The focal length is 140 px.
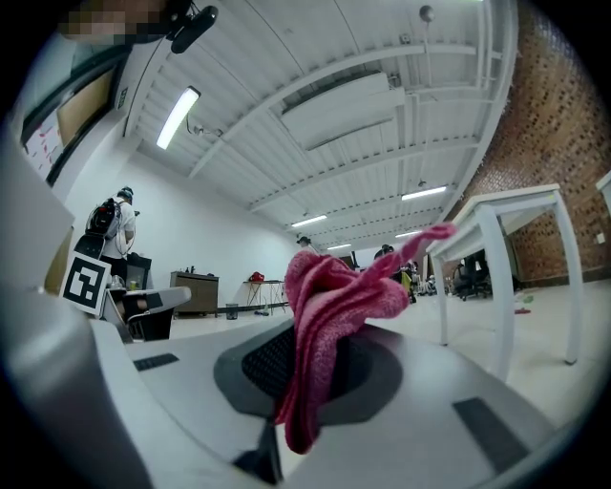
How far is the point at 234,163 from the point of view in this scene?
8.246 ft

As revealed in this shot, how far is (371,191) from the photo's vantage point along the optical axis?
3.577m

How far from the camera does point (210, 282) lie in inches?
88.99

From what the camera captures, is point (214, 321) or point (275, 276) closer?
point (214, 321)

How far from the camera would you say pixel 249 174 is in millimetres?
2852

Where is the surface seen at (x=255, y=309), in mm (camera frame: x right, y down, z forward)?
(-1426, 1704, 3476)

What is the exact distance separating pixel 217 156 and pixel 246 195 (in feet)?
4.457

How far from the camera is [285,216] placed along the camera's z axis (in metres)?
4.738

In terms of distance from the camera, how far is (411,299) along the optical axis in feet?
9.044

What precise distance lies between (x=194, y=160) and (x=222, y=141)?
932mm

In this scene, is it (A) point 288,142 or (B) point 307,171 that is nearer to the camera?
(A) point 288,142

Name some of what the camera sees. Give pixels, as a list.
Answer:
- cloth [330,305]

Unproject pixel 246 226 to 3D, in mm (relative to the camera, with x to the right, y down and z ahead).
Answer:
(-1758, -512, 3828)

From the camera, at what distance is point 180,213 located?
229.7 cm

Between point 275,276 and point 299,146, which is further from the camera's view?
point 275,276

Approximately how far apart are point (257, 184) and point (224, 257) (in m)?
1.882

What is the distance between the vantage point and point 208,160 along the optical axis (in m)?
2.305

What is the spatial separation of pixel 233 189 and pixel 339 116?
9.567ft
